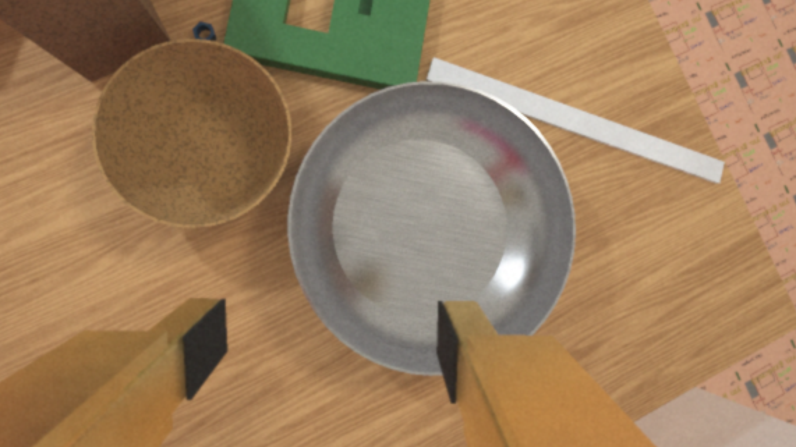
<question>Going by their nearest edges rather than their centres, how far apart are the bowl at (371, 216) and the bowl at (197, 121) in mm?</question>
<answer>8mm.</answer>
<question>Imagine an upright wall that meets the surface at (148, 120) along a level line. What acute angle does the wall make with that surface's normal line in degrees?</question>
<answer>60°.</answer>
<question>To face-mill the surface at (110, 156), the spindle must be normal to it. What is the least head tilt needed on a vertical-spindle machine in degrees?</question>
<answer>76°.</answer>
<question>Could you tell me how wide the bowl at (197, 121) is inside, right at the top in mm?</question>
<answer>103mm.</answer>
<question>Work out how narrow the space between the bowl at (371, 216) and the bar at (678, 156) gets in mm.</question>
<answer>28mm.</answer>
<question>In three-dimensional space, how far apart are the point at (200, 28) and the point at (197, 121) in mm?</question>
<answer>63mm.</answer>
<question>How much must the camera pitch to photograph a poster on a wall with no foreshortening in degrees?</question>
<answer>80°.</answer>
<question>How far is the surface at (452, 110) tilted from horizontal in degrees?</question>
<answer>55°.</answer>
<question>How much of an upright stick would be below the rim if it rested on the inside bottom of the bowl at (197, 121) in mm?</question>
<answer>45mm.</answer>
